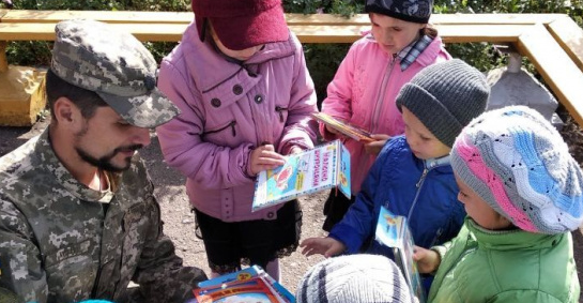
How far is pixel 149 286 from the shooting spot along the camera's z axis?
2608 mm

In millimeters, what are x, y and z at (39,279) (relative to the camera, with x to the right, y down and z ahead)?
(-816, 415, 2082)

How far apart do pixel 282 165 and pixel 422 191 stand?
0.60 m

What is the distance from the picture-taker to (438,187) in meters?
2.59

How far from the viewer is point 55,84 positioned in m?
2.15

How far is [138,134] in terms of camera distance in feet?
7.46

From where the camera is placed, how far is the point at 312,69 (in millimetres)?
5758

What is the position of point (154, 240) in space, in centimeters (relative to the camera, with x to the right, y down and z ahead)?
(-56, 36, 265)

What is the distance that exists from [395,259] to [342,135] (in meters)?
1.19

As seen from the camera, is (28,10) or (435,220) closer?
(435,220)

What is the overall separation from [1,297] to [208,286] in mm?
690

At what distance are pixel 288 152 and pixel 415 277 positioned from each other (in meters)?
1.02

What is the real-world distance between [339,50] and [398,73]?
2656mm

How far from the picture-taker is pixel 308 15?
5.60 meters

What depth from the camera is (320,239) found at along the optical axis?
2.78 meters

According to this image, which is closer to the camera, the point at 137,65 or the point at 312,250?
the point at 137,65

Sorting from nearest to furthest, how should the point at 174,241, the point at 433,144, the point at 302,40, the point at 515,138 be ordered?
the point at 515,138 < the point at 433,144 < the point at 174,241 < the point at 302,40

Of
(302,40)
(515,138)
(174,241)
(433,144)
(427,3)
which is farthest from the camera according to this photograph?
(302,40)

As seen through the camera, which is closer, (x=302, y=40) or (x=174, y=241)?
(x=174, y=241)

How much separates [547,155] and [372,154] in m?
1.31

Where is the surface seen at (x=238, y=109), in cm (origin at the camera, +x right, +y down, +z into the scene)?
(-24, -18, 286)

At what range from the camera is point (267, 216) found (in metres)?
3.13

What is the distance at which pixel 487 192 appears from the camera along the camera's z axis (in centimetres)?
195
